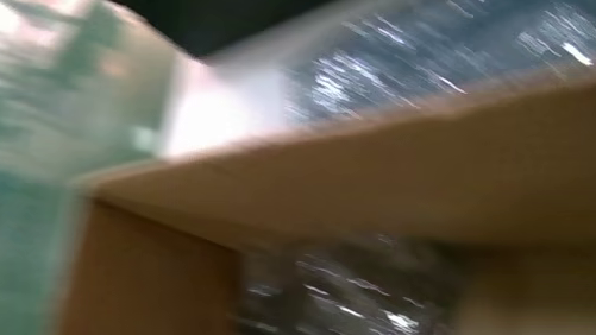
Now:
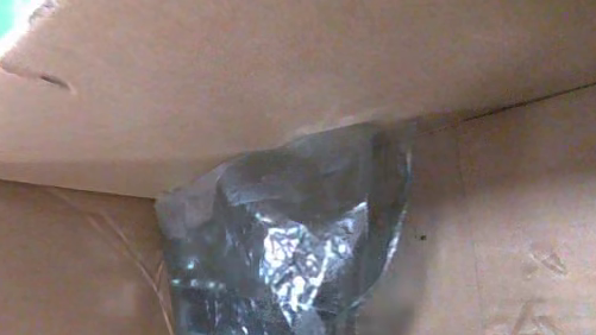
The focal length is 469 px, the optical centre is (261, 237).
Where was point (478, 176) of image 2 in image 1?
[492, 295]
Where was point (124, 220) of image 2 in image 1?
[212, 262]
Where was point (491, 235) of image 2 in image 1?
out of view
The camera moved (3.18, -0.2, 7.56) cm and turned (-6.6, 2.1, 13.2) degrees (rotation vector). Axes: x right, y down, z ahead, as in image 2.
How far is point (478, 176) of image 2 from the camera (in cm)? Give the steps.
Match in image 1: (492, 295)
Lens distortion: small
Without the rotation = (492, 295) rotated by (6.6, -2.1, -13.2) degrees = (472, 189)
Disparity in y = 189 - 176 = 13 px
Pixels from centre = 189 - 237 = -48 px
Depth = (focal length * move down - pixels from centre * move ahead) / disparity = (469 * (-0.2) - (-48) * 7.56) / 13 = (-93.8 - (-362.88)) / 13 = 269.08 / 13 = 20.7 cm
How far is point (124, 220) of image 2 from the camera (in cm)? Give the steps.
Match in image 1: (212, 262)
Lens distortion: small
Without the rotation = (212, 262) rotated by (6.6, -2.1, -13.2) degrees = (196, 221)
Disparity in x = 196 - 124 = 72 px
Pixels from centre = 196 - 261 = -65 px
Depth = (focal length * move right - pixels from centre * move ahead) / disparity = (469 * 3.18 - (-65) * 7.56) / 72 = (1491.42 - (-491.4)) / 72 = 1982.82 / 72 = 27.5 cm
